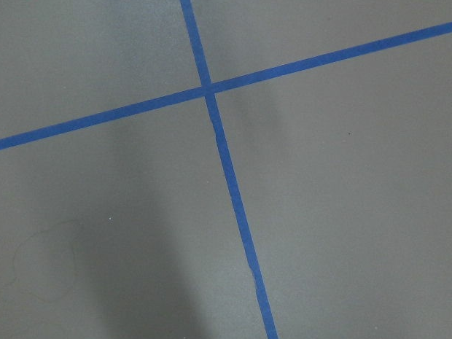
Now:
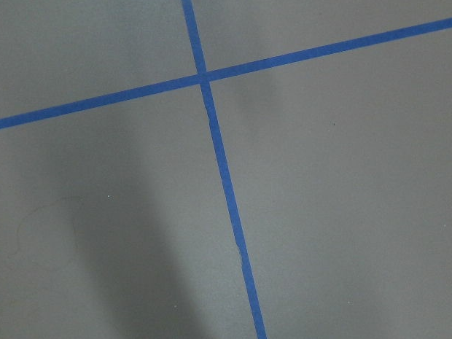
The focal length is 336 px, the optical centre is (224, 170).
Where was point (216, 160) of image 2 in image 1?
[224, 175]
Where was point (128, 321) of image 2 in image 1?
out of view
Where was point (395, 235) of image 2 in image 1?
[422, 251]
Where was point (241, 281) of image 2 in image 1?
[256, 308]
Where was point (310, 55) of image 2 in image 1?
[319, 62]
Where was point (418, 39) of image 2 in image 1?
[433, 41]
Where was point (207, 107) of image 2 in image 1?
[213, 120]
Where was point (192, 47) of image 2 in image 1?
[196, 59]
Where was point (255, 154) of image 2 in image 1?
[266, 169]
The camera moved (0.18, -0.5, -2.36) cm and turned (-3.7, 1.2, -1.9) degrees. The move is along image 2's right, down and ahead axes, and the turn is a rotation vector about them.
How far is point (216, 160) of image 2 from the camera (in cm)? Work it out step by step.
Match in image 1: (224, 175)
Lens distortion: small
Corrected for the turn = (224, 175) rotated by (3.7, -1.2, 1.9) degrees = (217, 153)
Shift in y = 153 - 160 = -7 px, too small to triangulate
Depth ~ 36.0 cm
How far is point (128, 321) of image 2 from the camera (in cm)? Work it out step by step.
Match in image 1: out of view, so can't triangulate
Depth ~ 37.0 cm
